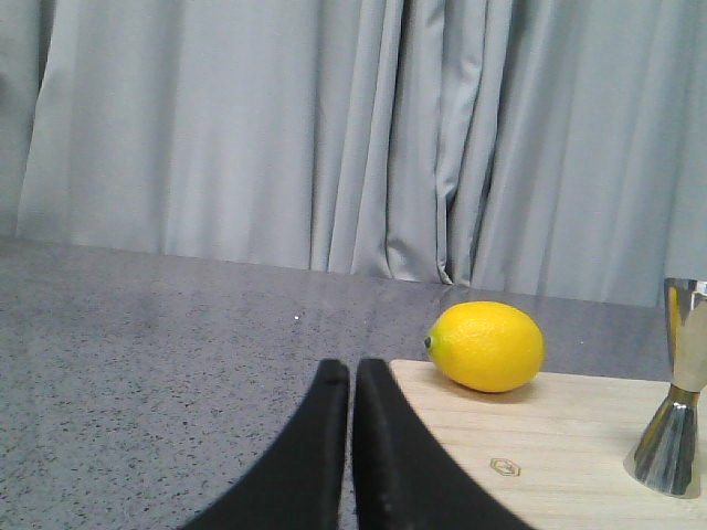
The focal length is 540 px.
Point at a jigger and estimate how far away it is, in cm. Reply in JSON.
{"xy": [664, 460], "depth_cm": 31.0}
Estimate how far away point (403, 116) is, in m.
0.727
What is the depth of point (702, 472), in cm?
33.5
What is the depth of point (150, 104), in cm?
69.5
